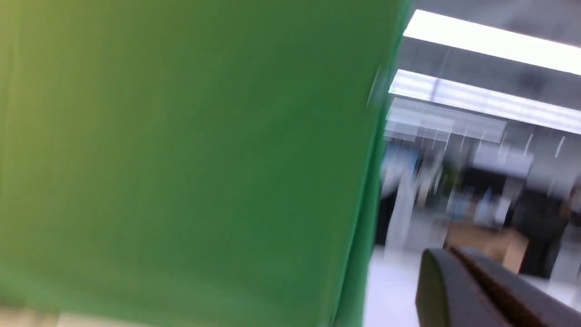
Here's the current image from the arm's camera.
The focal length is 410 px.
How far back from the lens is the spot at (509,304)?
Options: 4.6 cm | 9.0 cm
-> 9.0 cm
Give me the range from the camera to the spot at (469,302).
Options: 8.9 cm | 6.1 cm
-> 8.9 cm
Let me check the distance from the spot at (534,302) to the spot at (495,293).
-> 0.8 cm
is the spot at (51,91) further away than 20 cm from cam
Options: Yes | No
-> Yes
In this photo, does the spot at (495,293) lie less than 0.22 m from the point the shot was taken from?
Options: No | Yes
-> Yes
